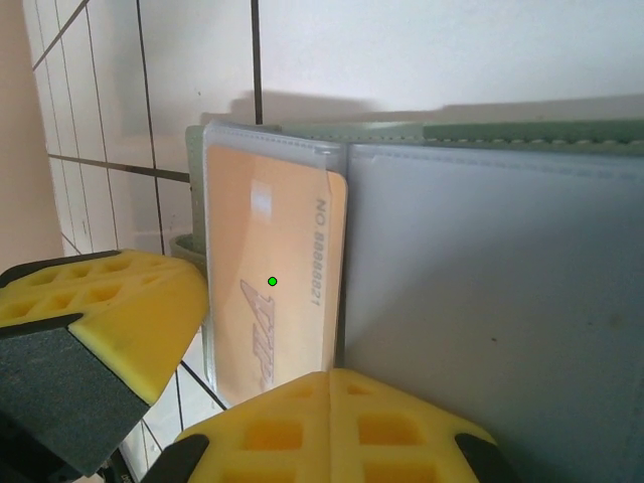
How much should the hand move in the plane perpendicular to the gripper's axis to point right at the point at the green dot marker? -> 0.015 m to the left; 0.016 m up.
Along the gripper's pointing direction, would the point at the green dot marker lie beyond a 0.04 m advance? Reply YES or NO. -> NO.
